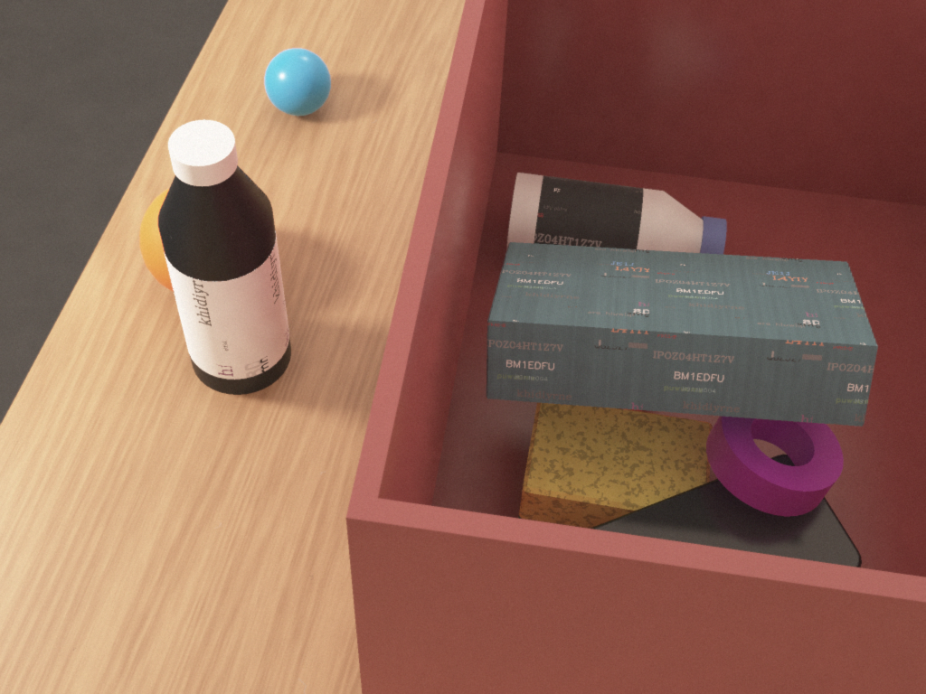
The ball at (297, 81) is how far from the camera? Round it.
Roughly 78 cm

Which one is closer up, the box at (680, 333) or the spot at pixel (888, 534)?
The box at (680, 333)

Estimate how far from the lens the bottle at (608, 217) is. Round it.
Roughly 69 cm

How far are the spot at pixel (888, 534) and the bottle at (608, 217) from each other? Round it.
Roughly 23 cm

